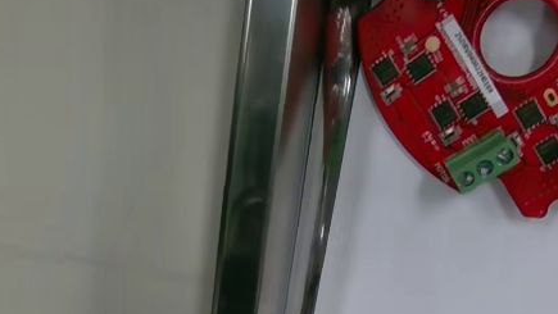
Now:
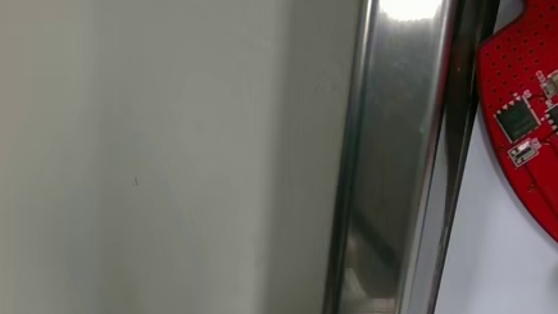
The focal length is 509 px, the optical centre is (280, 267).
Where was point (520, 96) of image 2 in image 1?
[386, 54]
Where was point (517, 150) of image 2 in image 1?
[386, 92]
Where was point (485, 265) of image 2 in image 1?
[368, 178]
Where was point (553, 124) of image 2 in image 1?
[409, 74]
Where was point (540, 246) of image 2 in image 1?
[408, 165]
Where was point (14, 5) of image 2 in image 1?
out of view
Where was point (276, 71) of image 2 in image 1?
[224, 33]
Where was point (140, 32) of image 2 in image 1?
[135, 4]
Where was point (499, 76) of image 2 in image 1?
[372, 39]
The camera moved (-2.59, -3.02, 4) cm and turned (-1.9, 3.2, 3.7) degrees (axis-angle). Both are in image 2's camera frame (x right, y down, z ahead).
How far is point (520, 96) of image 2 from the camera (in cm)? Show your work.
In image 1: (386, 54)
Lens distortion: small
Without the rotation = (386, 54) rotated by (1.9, -3.2, -3.7) degrees = (343, 30)
Disparity in x = 343 - 520 = -177 px
Pixels from centre = 343 - 280 = 63 px
Depth = (focal length · move right - pixels from centre · move ahead) / disparity = (509 · (-2.59) - 63 · 4) / (-177) = (-1318.31 - 252) / (-177) = -1570.31 / (-177) = 8.9 cm
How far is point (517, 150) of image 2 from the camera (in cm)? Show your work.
In image 1: (386, 92)
Lens distortion: small
Without the rotation = (386, 92) rotated by (1.9, -3.2, -3.7) degrees = (346, 69)
Disparity in x = 346 - 517 = -171 px
Pixels from centre = 346 - 280 = 66 px
Depth = (focal length · move right - pixels from centre · move ahead) / disparity = (509 · (-2.59) - 66 · 4) / (-171) = (-1318.31 - 264) / (-171) = -1582.31 / (-171) = 9.3 cm
